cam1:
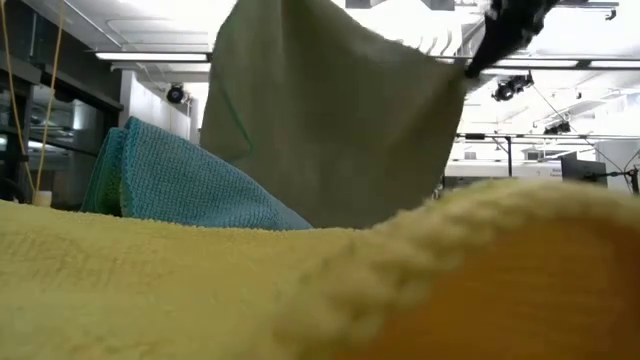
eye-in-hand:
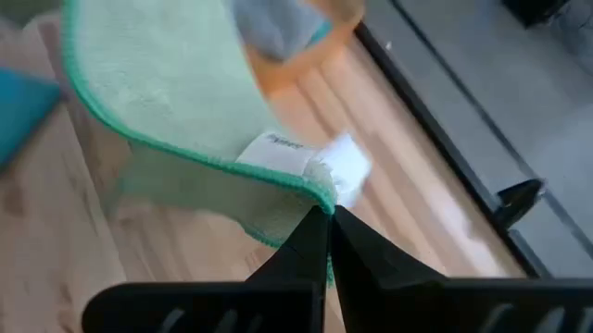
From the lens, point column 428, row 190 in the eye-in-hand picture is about 0.4 m away.
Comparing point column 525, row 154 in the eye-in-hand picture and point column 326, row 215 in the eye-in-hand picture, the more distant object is point column 525, row 154 in the eye-in-hand picture.
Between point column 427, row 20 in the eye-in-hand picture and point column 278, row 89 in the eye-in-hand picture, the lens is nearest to point column 278, row 89 in the eye-in-hand picture.
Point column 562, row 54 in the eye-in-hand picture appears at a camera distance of 2.2 m.
